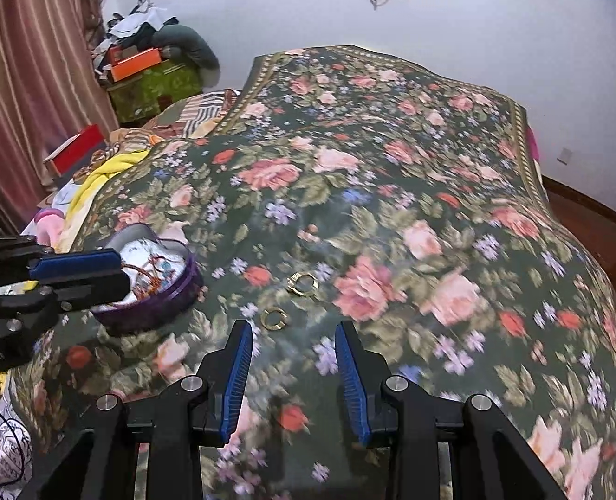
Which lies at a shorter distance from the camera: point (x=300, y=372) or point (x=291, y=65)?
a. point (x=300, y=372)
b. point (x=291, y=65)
a.
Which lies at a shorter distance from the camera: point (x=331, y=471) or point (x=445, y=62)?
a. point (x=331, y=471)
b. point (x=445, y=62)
a.
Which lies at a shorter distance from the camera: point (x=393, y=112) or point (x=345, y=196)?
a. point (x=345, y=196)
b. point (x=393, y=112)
a.
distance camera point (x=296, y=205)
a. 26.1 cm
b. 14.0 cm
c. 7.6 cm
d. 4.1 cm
a.
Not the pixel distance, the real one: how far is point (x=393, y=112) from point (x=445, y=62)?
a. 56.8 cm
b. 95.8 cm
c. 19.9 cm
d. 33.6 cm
b.
